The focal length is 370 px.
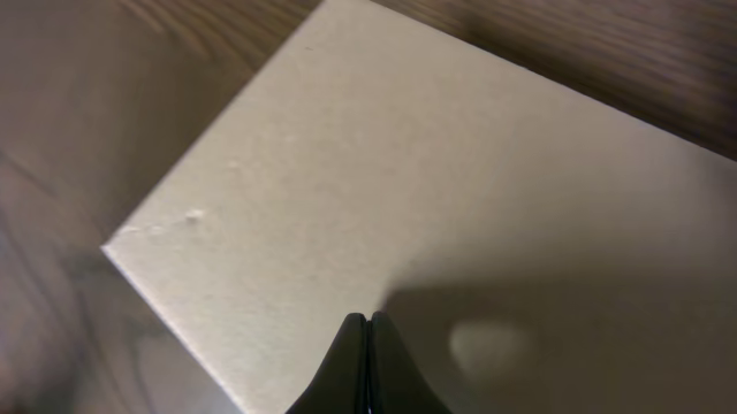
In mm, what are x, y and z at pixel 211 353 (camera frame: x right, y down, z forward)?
(-47, 46, 114)

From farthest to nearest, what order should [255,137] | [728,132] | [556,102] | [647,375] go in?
1. [728,132]
2. [255,137]
3. [556,102]
4. [647,375]

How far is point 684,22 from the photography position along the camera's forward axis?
192 mm

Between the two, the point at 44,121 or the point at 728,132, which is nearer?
the point at 728,132

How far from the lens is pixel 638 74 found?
0.642ft

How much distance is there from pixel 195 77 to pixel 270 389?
27.7 centimetres

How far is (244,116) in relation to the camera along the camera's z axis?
0.446 feet

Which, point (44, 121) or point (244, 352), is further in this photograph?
point (44, 121)

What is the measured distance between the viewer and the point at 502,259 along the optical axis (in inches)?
4.15

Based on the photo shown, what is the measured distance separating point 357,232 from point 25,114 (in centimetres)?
44.6

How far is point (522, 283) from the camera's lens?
10.2 centimetres

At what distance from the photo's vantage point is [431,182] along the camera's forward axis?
0.384ft

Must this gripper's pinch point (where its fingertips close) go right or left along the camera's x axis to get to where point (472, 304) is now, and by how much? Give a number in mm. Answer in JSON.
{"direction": "right", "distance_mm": 30}

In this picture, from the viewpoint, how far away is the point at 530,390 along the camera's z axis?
0.096 m

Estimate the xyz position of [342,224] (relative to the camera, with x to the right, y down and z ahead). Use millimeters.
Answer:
(-7, 6, 120)

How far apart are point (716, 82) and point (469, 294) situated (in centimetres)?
18.6

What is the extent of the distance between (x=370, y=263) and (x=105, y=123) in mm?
338

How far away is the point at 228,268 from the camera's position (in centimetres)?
12.2

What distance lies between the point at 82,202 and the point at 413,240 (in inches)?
13.62

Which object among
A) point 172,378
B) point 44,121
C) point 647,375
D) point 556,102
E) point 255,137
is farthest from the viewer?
point 44,121

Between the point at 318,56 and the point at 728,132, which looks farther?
the point at 728,132

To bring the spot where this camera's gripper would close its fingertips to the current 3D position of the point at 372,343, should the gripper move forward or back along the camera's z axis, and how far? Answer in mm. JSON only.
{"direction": "back", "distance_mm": 20}

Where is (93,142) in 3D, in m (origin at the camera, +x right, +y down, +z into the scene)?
(-0.248, -0.058, 0.338)

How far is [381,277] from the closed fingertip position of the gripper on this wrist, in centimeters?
2.3

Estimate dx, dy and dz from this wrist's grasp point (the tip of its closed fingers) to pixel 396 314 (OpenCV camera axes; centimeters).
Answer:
(0.9, -0.3, 1.4)

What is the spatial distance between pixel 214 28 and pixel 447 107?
0.869 feet

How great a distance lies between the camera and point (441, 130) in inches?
4.72
